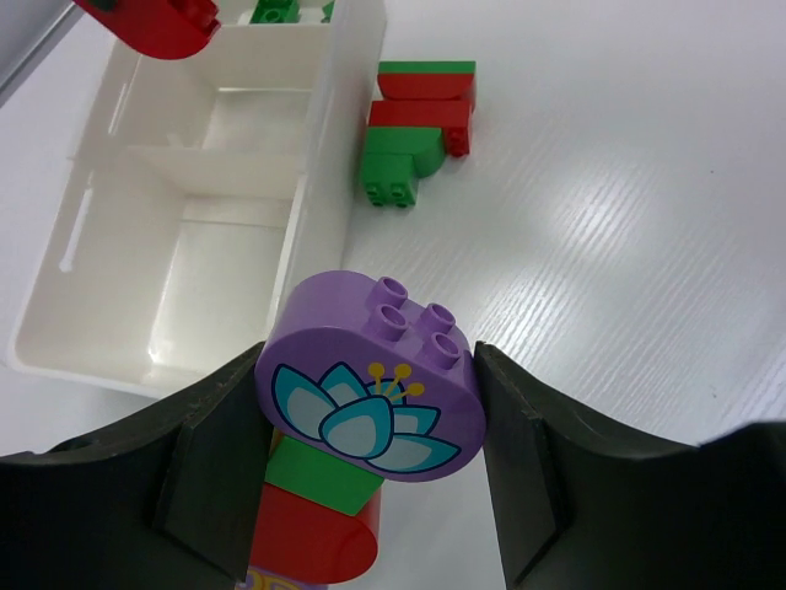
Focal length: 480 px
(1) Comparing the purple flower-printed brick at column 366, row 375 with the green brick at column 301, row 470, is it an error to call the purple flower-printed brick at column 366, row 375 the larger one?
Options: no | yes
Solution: no
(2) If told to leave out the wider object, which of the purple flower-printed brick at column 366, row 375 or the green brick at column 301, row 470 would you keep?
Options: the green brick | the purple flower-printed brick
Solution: the green brick
